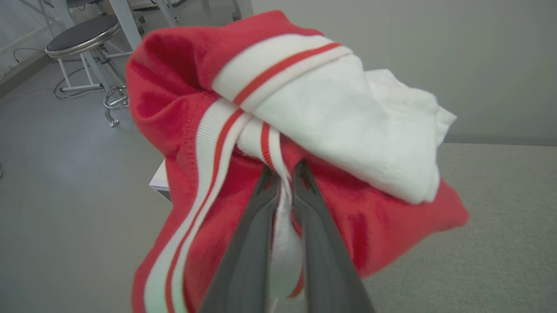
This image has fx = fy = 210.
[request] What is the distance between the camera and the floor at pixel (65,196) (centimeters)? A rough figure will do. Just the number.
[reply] 92
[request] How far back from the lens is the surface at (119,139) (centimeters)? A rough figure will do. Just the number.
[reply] 110
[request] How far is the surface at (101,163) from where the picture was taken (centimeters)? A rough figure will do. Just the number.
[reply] 102
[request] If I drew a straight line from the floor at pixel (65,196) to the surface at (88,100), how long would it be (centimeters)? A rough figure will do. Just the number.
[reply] 83
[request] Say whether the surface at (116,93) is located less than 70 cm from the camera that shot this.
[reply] No
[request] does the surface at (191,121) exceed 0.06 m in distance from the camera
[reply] Yes
